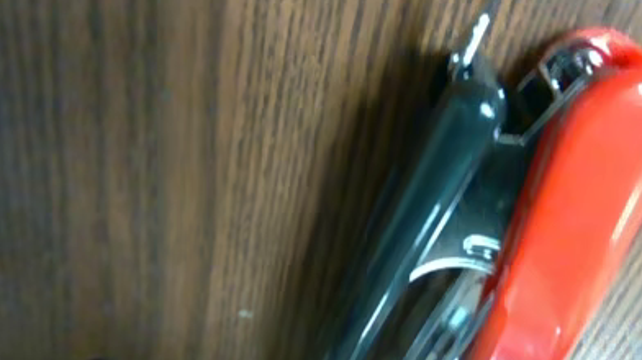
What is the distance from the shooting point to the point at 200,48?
86 millimetres

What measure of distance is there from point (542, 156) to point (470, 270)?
2.2 cm

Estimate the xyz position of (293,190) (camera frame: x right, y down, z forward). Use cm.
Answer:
(-0.5, 0.2, 9.6)

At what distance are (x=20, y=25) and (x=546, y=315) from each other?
93mm

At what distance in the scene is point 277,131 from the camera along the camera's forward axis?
0.09m

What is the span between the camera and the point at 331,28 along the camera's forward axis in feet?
0.27

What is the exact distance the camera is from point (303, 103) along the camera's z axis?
8.8 cm

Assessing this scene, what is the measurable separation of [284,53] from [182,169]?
29 millimetres

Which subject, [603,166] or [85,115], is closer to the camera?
[603,166]

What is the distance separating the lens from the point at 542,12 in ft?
0.25

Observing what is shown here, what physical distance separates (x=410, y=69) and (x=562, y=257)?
0.04m

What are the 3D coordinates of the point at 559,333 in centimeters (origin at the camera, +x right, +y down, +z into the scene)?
(3.6, 2.3, 7.7)

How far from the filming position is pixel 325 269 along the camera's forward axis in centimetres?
10.4

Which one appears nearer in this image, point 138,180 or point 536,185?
point 536,185

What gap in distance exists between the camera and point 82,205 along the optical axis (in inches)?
4.09

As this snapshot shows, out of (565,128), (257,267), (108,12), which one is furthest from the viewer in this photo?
(257,267)

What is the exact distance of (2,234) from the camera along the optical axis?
11.0 cm

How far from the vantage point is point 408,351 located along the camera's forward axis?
0.09 meters

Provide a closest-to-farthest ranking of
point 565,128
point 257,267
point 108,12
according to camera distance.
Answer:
point 565,128
point 108,12
point 257,267

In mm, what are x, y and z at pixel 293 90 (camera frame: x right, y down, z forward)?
(-4, -14, 87)

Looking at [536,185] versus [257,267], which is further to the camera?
[257,267]
